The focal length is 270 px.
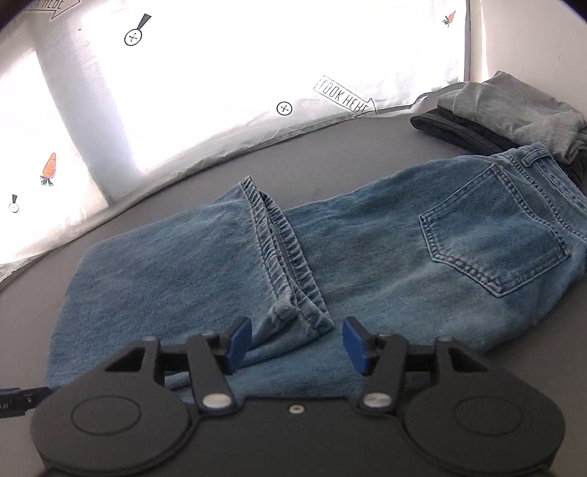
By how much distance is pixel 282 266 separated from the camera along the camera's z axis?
238 millimetres

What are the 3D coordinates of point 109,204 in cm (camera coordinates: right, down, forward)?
(-35.7, -9.2, 42.0)

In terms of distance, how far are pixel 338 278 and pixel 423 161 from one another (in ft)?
0.817

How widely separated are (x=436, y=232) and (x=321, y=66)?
38.0 cm

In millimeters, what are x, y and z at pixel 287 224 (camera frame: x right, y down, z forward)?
(-13, -29, 279)

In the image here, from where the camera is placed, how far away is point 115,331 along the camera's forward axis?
0.722ft

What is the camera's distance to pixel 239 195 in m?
0.321

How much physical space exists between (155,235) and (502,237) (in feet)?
1.201

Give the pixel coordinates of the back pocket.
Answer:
(492, 250)

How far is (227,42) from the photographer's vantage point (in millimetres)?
321

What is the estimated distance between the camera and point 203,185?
1.372 feet

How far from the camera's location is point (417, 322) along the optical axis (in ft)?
0.563

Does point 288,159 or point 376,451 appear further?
point 288,159

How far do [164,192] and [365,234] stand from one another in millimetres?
361

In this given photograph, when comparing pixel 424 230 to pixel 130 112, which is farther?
pixel 130 112

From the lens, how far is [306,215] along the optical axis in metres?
0.295

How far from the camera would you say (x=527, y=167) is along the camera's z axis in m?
0.226

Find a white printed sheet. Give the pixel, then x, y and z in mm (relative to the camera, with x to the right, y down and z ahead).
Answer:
[228,73], at (-117, -292, 367)

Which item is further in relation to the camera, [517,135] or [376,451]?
[517,135]
